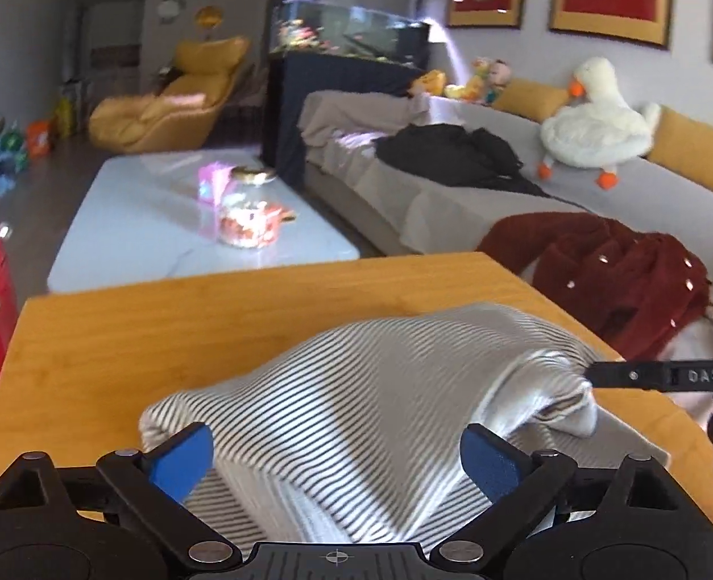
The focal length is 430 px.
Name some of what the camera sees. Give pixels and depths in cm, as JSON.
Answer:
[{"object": "sofa", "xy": [504, 200], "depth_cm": 129.5}, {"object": "red coat", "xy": [612, 274], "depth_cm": 75.8}]

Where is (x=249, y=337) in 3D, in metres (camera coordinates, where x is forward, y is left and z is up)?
(0.353, 0.091, -0.040)

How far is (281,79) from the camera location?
89.95 inches

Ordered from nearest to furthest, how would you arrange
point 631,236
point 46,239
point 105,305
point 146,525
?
point 146,525 < point 105,305 < point 631,236 < point 46,239

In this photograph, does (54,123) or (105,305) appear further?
(54,123)

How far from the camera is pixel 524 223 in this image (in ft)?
3.391

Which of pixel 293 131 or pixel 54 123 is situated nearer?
pixel 293 131

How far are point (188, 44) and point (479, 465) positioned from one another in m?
3.086

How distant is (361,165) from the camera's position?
177.7cm

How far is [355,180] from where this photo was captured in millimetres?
1809

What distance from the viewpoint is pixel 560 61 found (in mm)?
1686

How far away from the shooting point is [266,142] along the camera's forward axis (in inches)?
104.87

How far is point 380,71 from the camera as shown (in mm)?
2445

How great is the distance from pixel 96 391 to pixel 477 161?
1.437 m

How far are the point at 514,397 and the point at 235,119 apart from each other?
4924 mm

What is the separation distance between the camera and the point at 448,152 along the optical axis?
1467 mm

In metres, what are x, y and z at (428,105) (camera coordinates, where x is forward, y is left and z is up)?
(2.332, -0.430, 1.096)

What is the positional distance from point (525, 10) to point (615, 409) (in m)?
2.272
